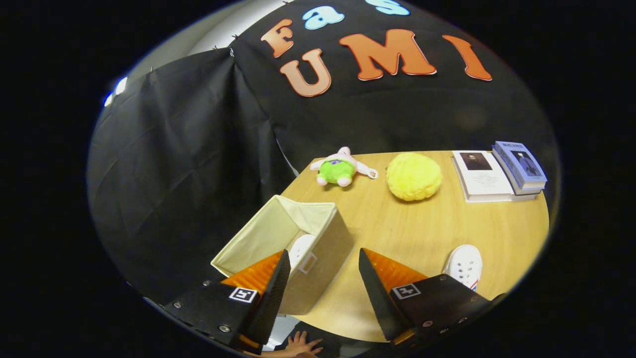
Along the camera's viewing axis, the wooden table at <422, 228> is 34 cm out.
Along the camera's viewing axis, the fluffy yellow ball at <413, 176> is 38 cm out.
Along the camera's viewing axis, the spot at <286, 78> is 76 cm out.
